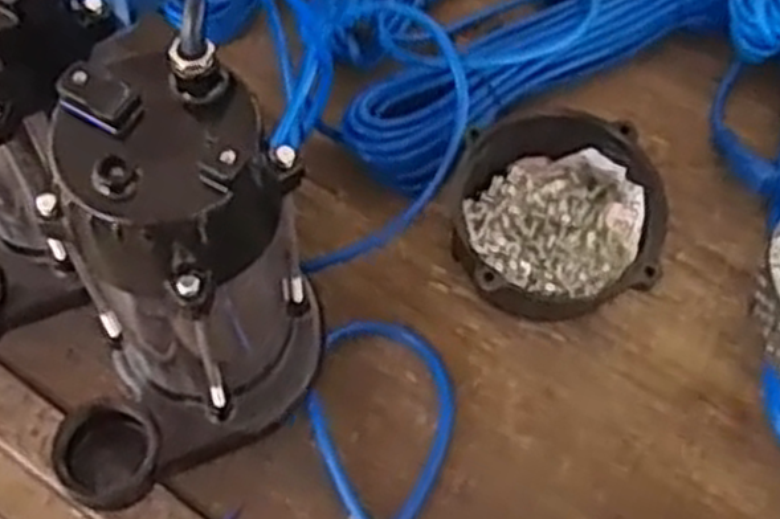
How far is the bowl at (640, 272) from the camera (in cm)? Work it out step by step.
Opposite edges: (450, 215), (668, 215)
Real size ≈ 13.8 cm
Size in the image = 668 - 450 = 218 px
Focal length ≈ 1060 px
Distance from the camera = focal length · real size / size in the image = 1060 · 13.8 / 218 = 67.1 cm
